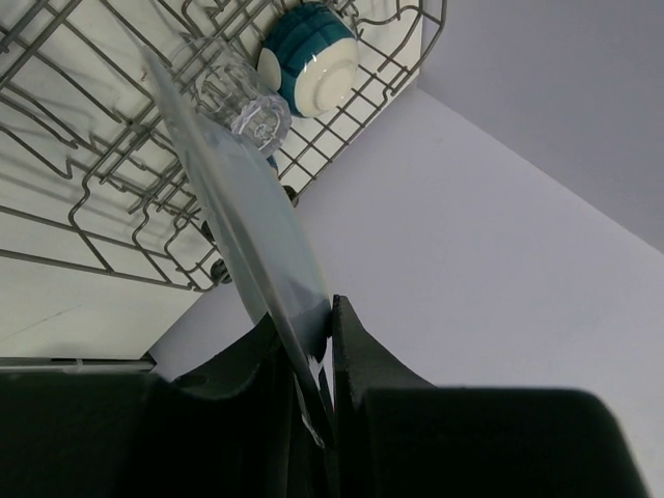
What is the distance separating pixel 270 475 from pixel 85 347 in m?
0.562

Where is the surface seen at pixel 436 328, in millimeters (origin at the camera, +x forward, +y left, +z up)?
(658, -172, -124)

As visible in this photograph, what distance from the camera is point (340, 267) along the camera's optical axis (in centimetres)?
71.1

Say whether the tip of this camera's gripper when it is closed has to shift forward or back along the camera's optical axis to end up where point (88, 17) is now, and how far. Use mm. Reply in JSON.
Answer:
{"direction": "forward", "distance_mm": 131}

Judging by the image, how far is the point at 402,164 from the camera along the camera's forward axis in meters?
0.738

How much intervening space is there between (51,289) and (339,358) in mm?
453

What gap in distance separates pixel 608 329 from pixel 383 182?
427mm

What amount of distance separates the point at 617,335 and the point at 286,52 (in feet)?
2.009

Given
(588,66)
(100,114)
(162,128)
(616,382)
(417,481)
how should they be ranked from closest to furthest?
(417,481)
(100,114)
(162,128)
(588,66)
(616,382)

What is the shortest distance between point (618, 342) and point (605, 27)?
0.440 metres

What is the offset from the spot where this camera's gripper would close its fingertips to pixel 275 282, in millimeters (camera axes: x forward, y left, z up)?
(-32, 10, 9)

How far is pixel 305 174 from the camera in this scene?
2.211ft

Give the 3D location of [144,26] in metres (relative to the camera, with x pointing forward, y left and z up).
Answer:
(0.313, 0.144, 0.176)

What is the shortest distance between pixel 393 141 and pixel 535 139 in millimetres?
239

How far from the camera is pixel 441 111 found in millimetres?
750

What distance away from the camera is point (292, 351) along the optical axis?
11.1 centimetres

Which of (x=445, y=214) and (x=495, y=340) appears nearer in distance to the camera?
(x=495, y=340)

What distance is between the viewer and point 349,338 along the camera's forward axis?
98 millimetres

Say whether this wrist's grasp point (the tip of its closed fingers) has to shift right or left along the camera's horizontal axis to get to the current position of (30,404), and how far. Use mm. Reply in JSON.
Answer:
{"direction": "left", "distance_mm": 19}

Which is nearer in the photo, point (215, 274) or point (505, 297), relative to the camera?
point (215, 274)

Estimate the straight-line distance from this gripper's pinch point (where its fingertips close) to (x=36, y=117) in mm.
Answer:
282

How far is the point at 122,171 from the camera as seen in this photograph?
391mm

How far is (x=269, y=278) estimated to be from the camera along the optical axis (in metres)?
0.117

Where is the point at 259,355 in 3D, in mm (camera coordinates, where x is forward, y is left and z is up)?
(88, 15, -22)

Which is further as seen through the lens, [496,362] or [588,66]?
[496,362]

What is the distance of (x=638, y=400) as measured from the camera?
1.901 feet

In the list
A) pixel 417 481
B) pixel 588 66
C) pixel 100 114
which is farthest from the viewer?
pixel 588 66
